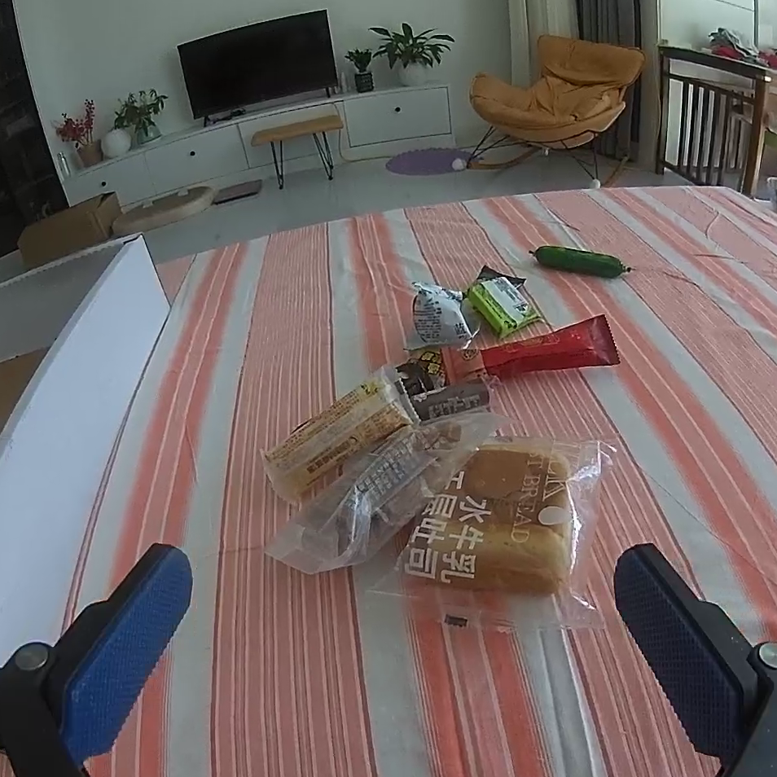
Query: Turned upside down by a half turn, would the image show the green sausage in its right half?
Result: no
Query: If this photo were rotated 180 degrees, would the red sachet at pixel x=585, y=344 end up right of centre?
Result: no
